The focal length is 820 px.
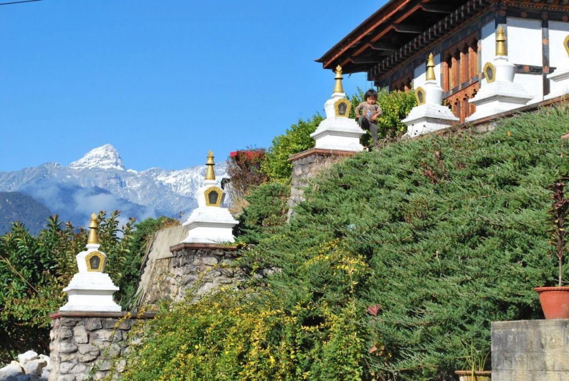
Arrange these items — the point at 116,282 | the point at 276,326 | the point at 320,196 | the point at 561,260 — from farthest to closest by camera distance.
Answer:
1. the point at 116,282
2. the point at 320,196
3. the point at 276,326
4. the point at 561,260

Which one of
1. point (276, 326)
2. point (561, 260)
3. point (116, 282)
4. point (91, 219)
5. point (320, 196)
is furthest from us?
point (116, 282)

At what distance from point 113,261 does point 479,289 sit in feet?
37.7

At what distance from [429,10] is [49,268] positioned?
10106mm

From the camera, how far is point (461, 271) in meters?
8.54

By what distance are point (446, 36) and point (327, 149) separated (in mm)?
7061

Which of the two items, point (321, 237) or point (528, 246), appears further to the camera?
point (321, 237)

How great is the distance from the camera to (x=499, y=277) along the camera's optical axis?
809 centimetres

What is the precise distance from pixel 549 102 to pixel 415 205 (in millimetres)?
2324

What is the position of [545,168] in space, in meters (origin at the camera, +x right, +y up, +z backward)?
(2.79, 0.24, -8.81)

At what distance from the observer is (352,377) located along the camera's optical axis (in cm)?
888

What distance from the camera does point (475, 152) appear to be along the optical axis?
9.72m

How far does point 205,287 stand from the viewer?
523 inches

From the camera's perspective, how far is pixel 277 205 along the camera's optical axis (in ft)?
46.7

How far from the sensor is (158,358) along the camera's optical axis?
10.4m

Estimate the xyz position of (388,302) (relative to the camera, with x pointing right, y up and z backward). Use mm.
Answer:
(1170, -1264, -9266)

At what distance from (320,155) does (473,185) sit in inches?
176

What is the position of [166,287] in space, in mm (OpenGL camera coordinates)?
(-2202, -1809, -15383)

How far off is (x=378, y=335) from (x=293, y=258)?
7.79 feet

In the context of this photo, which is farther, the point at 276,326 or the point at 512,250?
the point at 276,326

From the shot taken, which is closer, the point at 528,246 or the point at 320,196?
the point at 528,246

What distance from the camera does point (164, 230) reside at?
58.2ft

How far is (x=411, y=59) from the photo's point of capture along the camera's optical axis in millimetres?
20875
